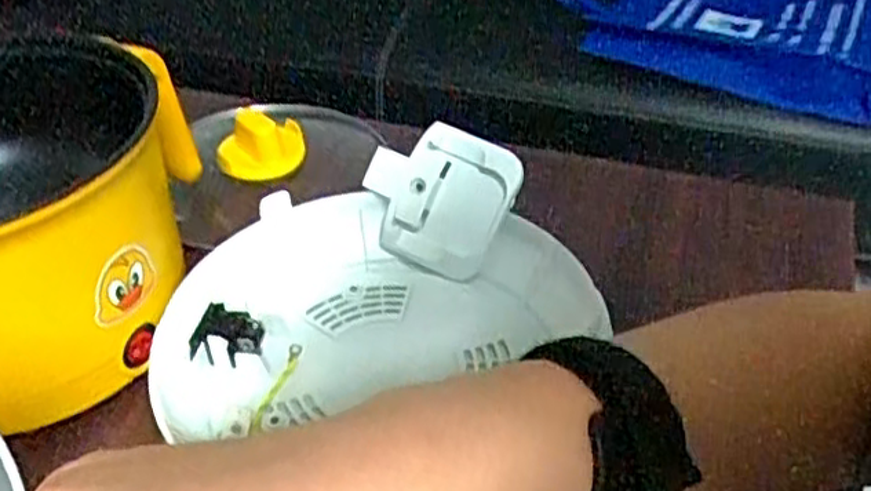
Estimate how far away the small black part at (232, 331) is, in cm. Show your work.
Endpoints: (189, 338), (263, 338)
True size ≈ 3.6 cm
Size in pixels = 263 − 189 = 74 px
Focal length ≈ 870 px
Depth = focal length × true size ÷ size in pixels = 870 × 3.6 ÷ 74 = 42.3 cm
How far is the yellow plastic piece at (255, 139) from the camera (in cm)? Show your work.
Endpoints: (216, 148), (306, 148)
True size ≈ 5.8 cm
Size in pixels = 306 − 216 = 90 px
Depth = focal length × true size ÷ size in pixels = 870 × 5.8 ÷ 90 = 56.1 cm
